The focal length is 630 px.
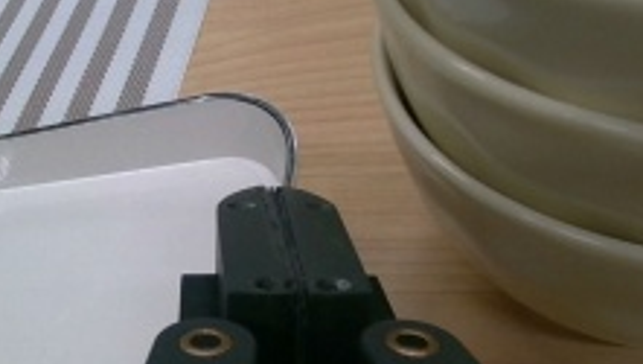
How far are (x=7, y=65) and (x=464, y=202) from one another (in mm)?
238

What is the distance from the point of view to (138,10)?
284 millimetres

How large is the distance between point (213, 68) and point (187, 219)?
82 millimetres

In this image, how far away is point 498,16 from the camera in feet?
0.273

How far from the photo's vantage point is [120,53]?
265mm

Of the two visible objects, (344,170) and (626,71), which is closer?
(626,71)

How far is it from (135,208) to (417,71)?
116 mm

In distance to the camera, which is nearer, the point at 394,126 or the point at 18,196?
the point at 394,126

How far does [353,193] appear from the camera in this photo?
0.198m

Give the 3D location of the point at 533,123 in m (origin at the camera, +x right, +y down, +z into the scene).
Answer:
(0.029, -0.008, 0.093)

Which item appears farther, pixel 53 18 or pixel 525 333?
pixel 53 18

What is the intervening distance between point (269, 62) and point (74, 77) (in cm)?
8.6

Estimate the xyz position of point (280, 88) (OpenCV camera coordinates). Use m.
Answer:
(-0.016, -0.034, 0.233)

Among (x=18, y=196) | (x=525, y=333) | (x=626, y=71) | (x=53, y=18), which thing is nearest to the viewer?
(x=626, y=71)

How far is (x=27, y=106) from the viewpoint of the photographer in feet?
0.827

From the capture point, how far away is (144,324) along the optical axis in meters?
0.169

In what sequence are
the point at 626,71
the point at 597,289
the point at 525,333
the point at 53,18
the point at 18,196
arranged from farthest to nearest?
the point at 53,18 > the point at 18,196 > the point at 525,333 > the point at 597,289 > the point at 626,71

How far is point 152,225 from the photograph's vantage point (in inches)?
7.47

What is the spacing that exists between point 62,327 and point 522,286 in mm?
124

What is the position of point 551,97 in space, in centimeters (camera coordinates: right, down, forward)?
(3.0, -1.1, 9.0)

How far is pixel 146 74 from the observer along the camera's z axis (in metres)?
0.253

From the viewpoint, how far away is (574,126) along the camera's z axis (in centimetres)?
8.9

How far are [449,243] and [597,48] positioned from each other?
107 millimetres
